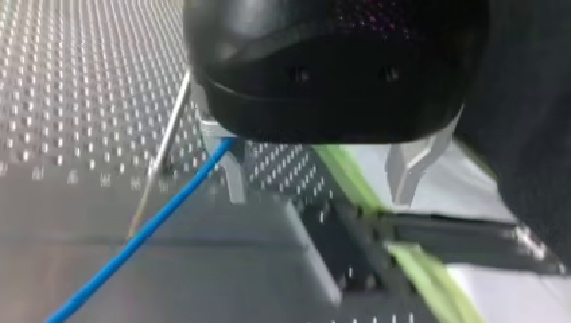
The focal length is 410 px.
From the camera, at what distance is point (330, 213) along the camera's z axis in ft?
1.238

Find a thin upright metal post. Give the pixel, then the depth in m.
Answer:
(162, 151), 0.311 m

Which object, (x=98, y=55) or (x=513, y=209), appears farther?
(x=513, y=209)

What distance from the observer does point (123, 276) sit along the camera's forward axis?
0.230m

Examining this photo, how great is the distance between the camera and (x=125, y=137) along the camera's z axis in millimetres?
330

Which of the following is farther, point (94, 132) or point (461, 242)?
point (461, 242)

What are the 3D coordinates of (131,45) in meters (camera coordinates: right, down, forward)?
(-0.183, -0.149, 0.473)

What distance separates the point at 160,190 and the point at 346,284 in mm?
154

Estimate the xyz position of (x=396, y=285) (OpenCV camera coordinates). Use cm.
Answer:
(8.7, 9.2, 33.7)

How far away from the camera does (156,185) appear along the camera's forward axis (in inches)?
11.92

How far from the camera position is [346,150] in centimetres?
51.8

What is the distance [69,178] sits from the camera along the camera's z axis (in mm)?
269

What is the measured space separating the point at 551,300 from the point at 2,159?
528mm

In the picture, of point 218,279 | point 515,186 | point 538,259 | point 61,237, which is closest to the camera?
point 61,237

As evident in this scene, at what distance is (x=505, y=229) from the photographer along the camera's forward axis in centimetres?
56.0

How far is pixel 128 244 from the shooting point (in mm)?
243

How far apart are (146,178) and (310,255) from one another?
13.7cm

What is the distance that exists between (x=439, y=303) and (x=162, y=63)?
1.250ft
